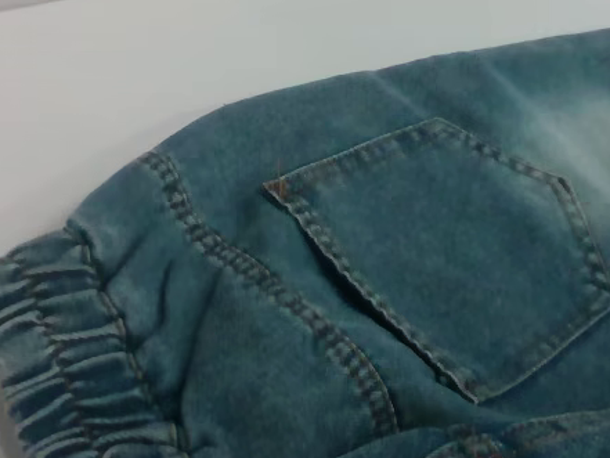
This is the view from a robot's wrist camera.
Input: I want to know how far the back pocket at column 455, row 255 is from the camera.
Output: 38.8 cm
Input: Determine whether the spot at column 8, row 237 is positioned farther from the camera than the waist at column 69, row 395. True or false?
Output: true
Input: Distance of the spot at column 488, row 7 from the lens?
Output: 54.3 cm
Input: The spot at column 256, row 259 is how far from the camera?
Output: 33.9 cm
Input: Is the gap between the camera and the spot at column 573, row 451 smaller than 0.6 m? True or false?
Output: true
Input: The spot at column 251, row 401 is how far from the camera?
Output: 29.0 cm
